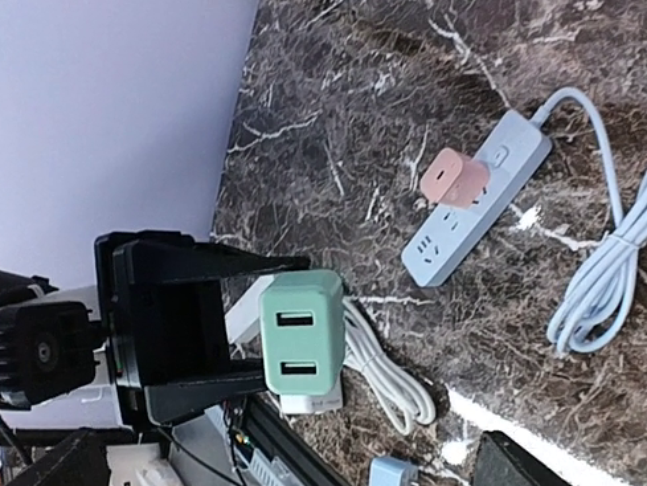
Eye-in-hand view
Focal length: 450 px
Annotating this image, I draw a line starting at the gripper and ending at the pink charger. Does it head right or left? Right
If the plug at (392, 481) were reflected across the gripper in the camera view, which side of the gripper would it end up on, left or right? Left
Is there more horizontal room between the pink charger and the left edge of the photo than between it and the right edge? Yes
Would telling the robot to swing its gripper leftward in the camera frame send it toward it or away from it, with respect to the plug? Away from it
